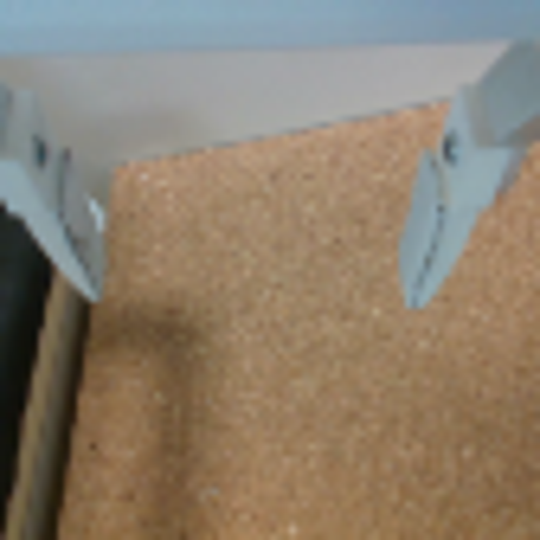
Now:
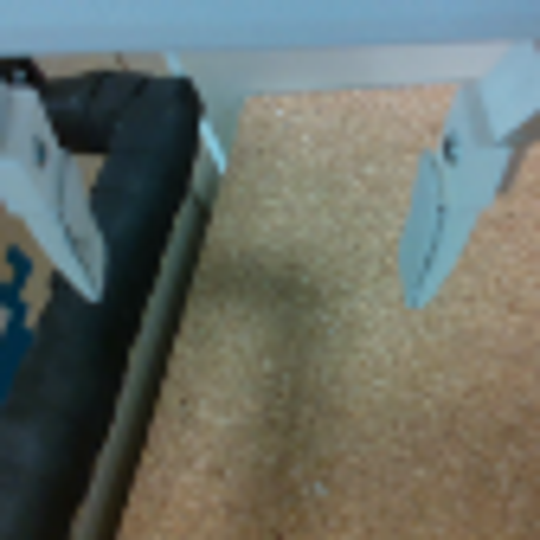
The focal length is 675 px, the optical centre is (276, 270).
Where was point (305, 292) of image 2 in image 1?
[184, 331]
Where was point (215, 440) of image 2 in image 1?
[123, 470]
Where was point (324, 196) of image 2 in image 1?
[190, 246]
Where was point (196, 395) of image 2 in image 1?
[103, 436]
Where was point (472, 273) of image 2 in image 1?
[314, 293]
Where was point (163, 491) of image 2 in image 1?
[85, 522]
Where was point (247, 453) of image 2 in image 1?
[151, 475]
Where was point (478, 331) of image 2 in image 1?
[322, 340]
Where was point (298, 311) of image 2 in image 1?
[180, 349]
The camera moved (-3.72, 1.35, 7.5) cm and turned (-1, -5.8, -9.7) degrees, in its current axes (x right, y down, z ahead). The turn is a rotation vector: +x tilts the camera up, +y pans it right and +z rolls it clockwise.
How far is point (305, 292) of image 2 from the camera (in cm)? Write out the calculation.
In image 1: (184, 331)
Lens distortion: small
With the camera's turn undone = (184, 331) rotated by (1, 5.8, 9.7) degrees = (245, 308)
Disparity in x = 245 - 305 = -60 px
Pixels from centre = 245 - 276 = -31 px
Depth = (focal length × move right - pixels from centre × move ahead) / disparity = (675 × (-3.72) - (-31) × 7.5) / (-60) = (-2511 - (-232.5)) / (-60) = -2278.5 / (-60) = 38.0 cm
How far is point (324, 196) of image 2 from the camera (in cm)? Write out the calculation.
In image 1: (190, 246)
Lens distortion: small
With the camera's turn undone = (190, 246) rotated by (1, 5.8, 9.7) degrees = (265, 226)
Disparity in x = 265 - 324 = -59 px
Pixels from centre = 265 - 276 = -11 px
Depth = (focal length × move right - pixels from centre × move ahead) / disparity = (675 × (-3.72) - (-11) × 7.5) / (-59) = (-2511 - (-82.5)) / (-59) = -2428.5 / (-59) = 41.2 cm
